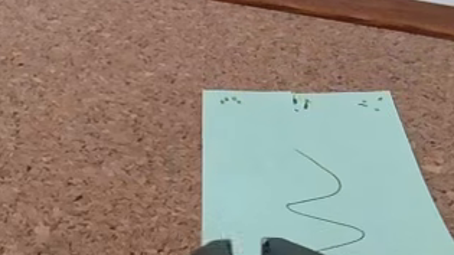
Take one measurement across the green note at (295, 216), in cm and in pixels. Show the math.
True size: about 5.3 cm
Opposite edges: (201, 216), (440, 216)
Size in pixels = 440 - 201 = 239 px
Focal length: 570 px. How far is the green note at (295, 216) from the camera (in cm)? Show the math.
Depth = focal length * true size / size in pixels = 570 * 5.3 / 239 = 12.6 cm
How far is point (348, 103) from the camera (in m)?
0.153
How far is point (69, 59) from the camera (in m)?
0.164
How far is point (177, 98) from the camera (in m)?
0.152
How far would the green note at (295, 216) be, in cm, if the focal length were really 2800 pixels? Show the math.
Depth = focal length * true size / size in pixels = 2800 * 5.3 / 239 = 62.1 cm
